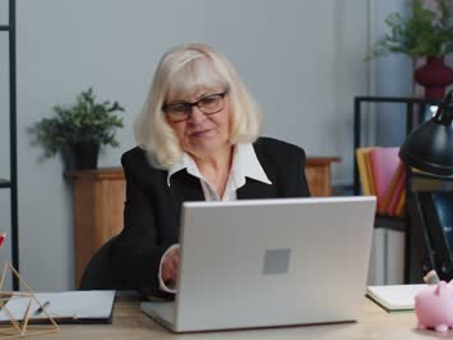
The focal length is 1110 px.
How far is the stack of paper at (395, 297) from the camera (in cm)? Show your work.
Edge pixels: (366, 288), (424, 287)
Actual size ≈ 12.4 cm
Apparent size = √((424 − 366)² + (288 − 287)²) = 58 px
Depth = focal length × actual size / apparent size = 1110 × 12.4 / 58 = 237.3 cm
